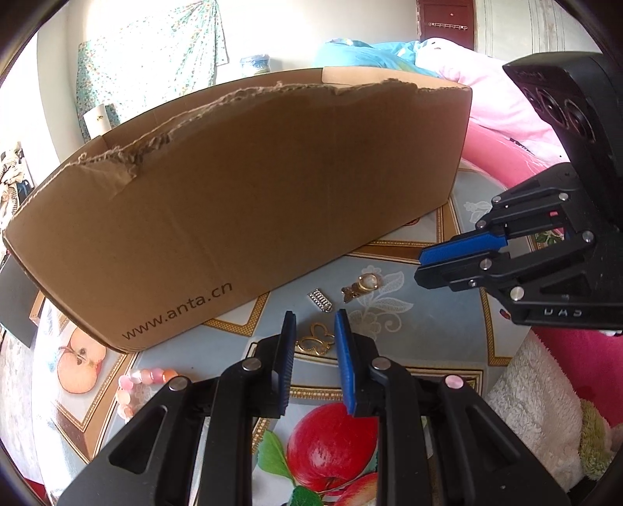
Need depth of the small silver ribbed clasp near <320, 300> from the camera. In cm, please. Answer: 13.8
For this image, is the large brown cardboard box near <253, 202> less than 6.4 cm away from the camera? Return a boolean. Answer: false
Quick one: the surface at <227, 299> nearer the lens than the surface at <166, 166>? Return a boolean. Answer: false
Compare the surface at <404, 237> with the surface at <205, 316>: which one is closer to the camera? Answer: surface at <205, 316>
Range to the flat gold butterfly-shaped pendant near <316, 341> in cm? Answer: 12.1
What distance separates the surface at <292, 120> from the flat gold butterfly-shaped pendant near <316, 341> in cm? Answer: 10.4
